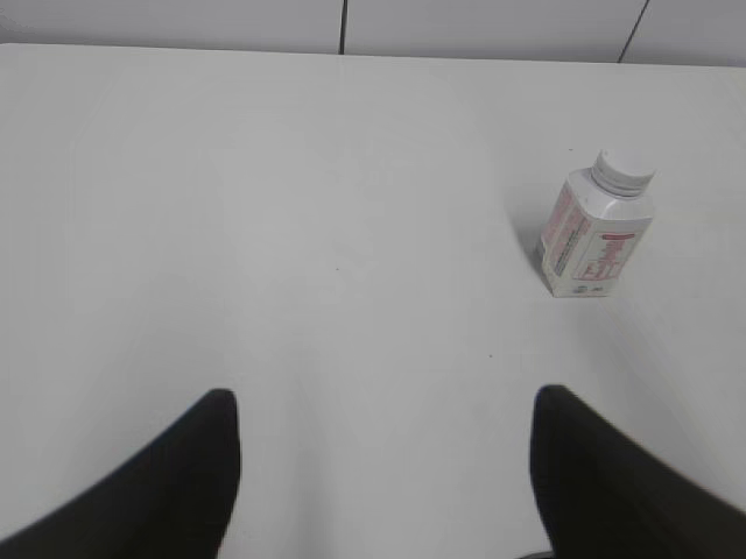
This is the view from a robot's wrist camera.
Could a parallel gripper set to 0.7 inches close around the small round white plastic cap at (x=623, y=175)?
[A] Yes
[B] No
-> [B] No
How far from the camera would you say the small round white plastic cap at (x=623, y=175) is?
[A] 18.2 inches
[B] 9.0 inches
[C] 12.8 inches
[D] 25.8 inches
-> [C] 12.8 inches
